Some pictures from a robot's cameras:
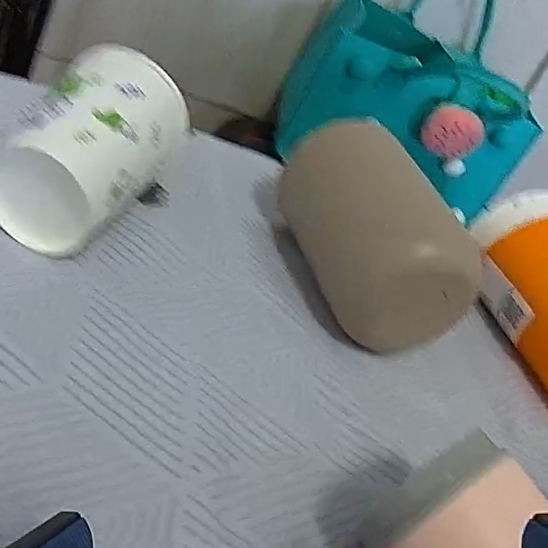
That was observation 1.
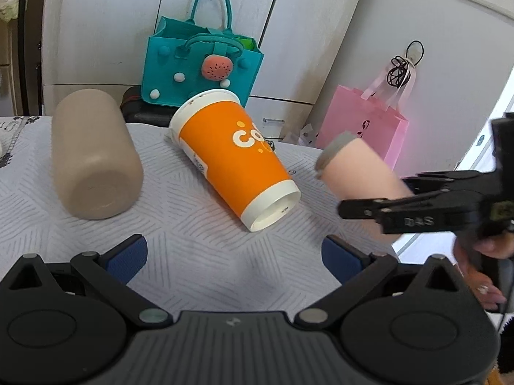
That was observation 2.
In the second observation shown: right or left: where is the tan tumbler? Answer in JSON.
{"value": "left"}
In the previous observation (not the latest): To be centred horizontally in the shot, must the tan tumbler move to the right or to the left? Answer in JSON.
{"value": "left"}
